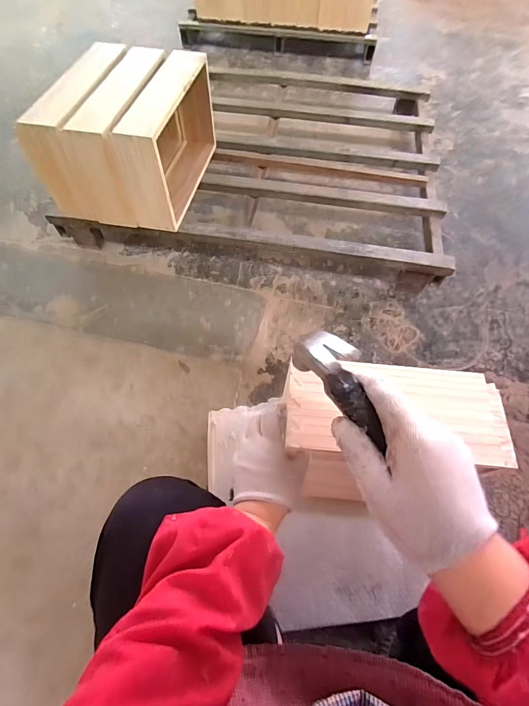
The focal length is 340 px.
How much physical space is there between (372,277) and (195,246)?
0.588 metres

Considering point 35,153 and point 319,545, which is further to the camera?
point 35,153

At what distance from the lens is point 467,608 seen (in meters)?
0.216

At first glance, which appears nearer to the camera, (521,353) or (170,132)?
(521,353)

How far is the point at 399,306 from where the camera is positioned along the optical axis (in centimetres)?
104.2

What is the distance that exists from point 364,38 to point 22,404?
6.882 feet

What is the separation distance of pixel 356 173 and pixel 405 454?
4.039 ft

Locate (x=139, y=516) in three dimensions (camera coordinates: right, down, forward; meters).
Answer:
(-0.148, 0.194, 0.407)

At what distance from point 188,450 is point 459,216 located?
3.928 feet

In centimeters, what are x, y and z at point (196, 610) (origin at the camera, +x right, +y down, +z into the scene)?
(-5.9, 22.2, 29.5)

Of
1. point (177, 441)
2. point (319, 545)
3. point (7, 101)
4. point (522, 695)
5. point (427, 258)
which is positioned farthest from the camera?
point (7, 101)

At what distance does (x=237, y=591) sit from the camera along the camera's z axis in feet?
1.035

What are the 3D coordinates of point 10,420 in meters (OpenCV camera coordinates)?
(-0.638, 0.170, 0.861)

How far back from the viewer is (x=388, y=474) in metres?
0.241

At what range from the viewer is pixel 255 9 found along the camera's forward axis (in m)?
1.621

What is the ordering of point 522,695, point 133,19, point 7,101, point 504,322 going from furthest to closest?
point 133,19
point 7,101
point 504,322
point 522,695

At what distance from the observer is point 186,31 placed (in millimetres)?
1748

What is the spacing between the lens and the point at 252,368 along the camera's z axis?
92.5cm

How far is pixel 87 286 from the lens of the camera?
1.088 m

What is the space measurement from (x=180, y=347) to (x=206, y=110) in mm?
761

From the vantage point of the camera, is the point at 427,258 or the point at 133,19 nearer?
the point at 427,258

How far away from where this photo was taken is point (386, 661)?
0.362m

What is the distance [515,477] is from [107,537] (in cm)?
90.5
